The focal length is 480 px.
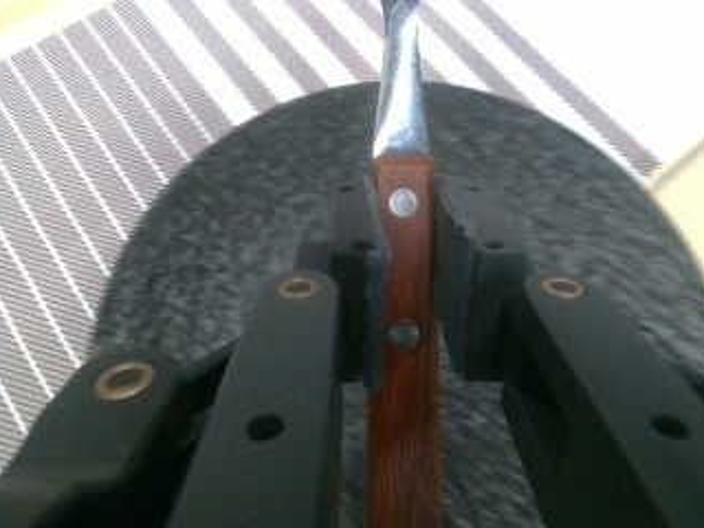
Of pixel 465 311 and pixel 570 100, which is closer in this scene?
pixel 465 311

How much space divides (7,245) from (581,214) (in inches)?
8.74

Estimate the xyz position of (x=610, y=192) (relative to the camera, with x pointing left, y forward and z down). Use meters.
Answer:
(-0.097, 0.175, -0.027)

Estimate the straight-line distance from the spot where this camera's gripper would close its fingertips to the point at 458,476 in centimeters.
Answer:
9.2

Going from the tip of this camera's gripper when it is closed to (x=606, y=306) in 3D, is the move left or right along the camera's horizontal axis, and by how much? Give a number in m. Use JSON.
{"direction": "right", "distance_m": 0.031}

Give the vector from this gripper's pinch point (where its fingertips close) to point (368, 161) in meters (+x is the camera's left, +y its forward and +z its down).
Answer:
(0.003, 0.075, -0.035)

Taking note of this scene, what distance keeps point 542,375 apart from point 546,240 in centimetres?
11.3

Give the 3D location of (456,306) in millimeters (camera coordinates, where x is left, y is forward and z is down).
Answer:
(-20, 89, 8)

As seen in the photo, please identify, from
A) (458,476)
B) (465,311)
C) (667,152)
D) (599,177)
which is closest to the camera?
(465,311)

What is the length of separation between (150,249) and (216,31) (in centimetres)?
11.7

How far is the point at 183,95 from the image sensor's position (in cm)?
21.2

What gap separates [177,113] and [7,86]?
0.254 ft

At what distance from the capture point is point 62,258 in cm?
18.9

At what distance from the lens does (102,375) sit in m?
0.066

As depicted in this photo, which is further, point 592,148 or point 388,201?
point 592,148

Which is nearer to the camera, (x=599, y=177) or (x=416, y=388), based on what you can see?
(x=416, y=388)

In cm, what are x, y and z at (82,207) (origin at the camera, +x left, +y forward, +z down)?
(10.8, 19.6, -2.3)

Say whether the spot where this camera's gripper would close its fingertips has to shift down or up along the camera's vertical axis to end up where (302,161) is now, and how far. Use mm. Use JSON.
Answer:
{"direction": "up", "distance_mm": 34}

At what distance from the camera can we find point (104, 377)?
66 mm

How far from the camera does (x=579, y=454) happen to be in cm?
5.9

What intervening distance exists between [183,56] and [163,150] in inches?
1.94

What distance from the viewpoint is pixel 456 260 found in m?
0.090

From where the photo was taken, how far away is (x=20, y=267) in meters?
0.189

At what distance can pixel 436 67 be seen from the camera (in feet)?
0.705

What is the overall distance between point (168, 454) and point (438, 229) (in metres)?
0.066

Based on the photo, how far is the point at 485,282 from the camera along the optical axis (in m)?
0.083

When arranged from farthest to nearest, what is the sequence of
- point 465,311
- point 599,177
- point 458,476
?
point 599,177, point 458,476, point 465,311
